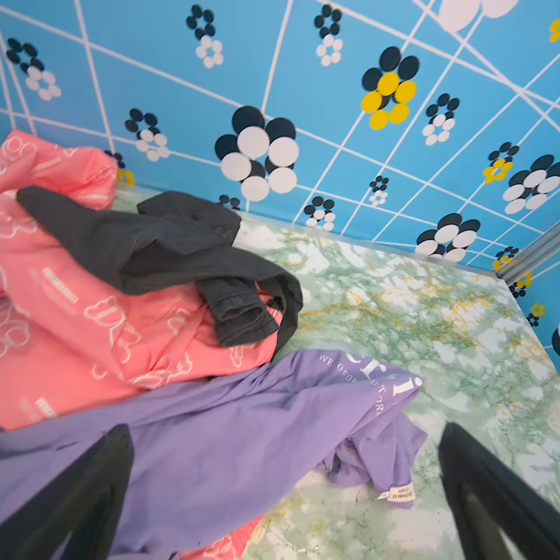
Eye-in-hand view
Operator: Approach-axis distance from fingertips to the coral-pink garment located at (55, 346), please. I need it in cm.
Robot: About 16.8cm.
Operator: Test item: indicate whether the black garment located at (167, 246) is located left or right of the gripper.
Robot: Left.
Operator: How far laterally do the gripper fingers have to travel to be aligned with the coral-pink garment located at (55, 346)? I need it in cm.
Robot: 20.7cm to the left.
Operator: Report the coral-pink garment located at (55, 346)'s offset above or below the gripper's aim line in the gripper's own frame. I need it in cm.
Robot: 10.8cm down.
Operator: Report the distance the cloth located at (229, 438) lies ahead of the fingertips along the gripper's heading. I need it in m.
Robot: About 0.155m.
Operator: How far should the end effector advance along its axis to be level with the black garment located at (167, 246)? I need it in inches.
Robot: About 9.5in.
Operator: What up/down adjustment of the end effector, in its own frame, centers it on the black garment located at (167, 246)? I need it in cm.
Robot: 4.4cm down.
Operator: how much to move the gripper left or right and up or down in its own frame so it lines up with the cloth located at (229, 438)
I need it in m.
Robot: 0.051m to the left, then 0.212m down.
